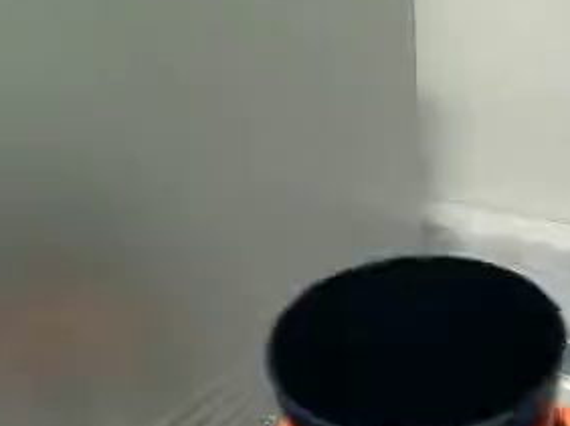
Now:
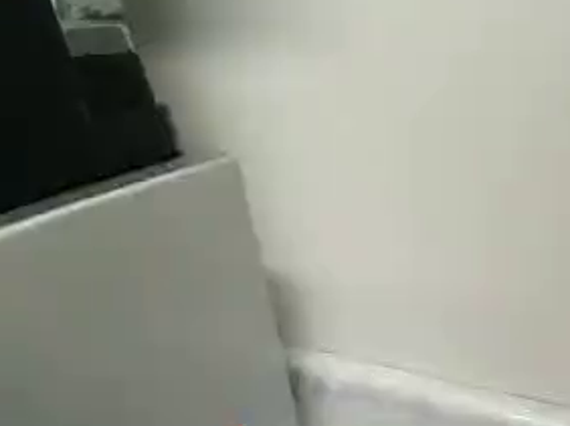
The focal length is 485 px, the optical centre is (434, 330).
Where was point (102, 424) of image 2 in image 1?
[212, 170]
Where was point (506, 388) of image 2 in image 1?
out of view
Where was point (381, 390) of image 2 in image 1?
[537, 246]
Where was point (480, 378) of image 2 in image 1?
out of view
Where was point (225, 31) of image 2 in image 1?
out of view
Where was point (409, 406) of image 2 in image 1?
out of view
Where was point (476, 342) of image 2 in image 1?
out of view
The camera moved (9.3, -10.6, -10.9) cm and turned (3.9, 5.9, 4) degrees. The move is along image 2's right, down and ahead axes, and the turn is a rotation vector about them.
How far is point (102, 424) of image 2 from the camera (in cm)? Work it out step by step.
Same point in image 1: (212, 170)
Lens distortion: small
Corrected for the turn = (212, 170) rotated by (-3.9, -5.9, -4) degrees = (143, 216)
Disparity in y = 216 - 424 = -208 px
Pixels from centre = 216 - 330 = -114 px
Depth = (focal length * move down - pixels from centre * move ahead) / disparity = (485 * (-10.6) - (-114) * (-10.9)) / (-208) = (-5141 - 1242.6) / (-208) = -6383.6 / (-208) = 30.7 cm
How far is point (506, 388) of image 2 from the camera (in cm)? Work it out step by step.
Same point in image 1: out of view, so can't triangulate
Depth ≈ 47.1 cm
